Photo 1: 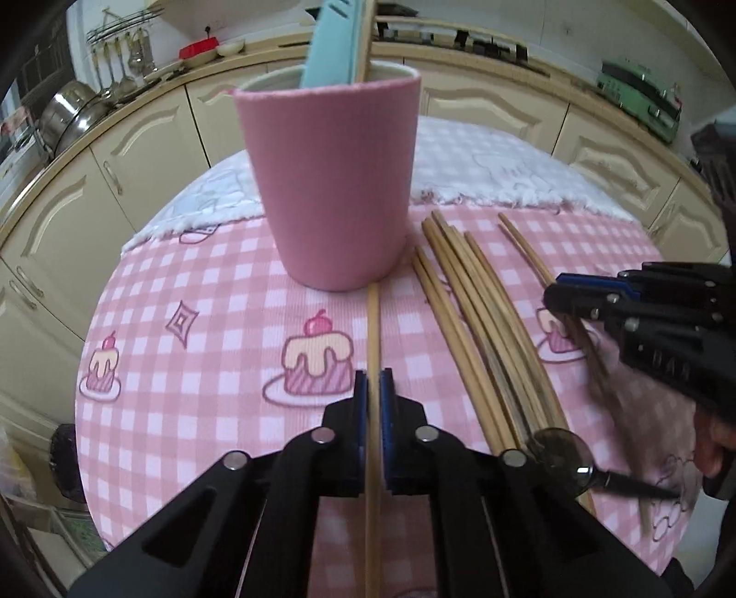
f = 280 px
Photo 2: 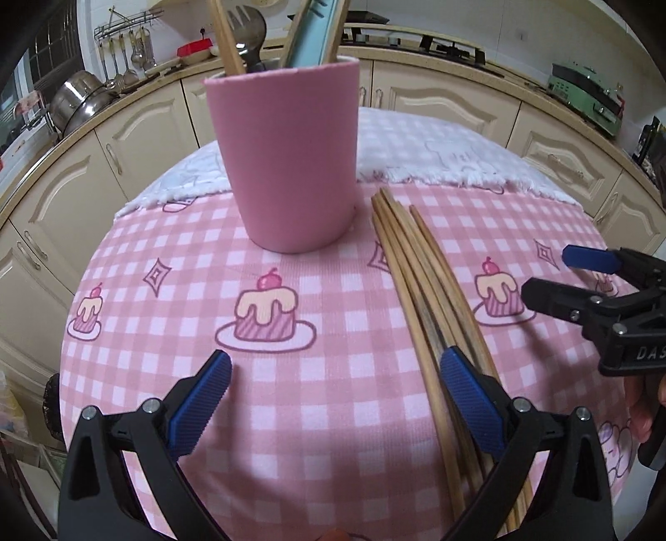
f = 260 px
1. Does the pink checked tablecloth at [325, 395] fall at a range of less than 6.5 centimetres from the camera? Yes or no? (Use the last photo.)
no
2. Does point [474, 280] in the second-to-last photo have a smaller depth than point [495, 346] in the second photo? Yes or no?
no
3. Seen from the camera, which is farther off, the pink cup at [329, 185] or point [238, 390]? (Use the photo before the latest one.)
point [238, 390]
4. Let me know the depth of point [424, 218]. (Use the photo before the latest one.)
19 centimetres
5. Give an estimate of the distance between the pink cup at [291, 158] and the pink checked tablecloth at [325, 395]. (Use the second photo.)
11 centimetres
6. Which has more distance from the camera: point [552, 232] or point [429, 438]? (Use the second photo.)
point [552, 232]
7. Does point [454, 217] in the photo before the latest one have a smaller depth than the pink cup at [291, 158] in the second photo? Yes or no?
no
